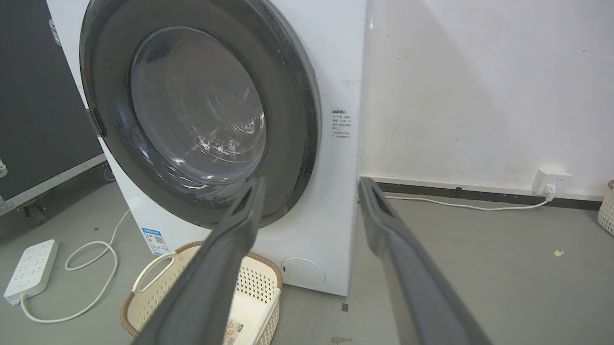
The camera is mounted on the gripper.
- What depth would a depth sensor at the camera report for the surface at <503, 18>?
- 653mm
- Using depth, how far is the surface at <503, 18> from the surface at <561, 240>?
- 720mm
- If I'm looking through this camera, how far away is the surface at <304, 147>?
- 362mm
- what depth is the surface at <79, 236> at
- 865mm
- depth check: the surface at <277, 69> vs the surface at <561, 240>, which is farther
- the surface at <561, 240>
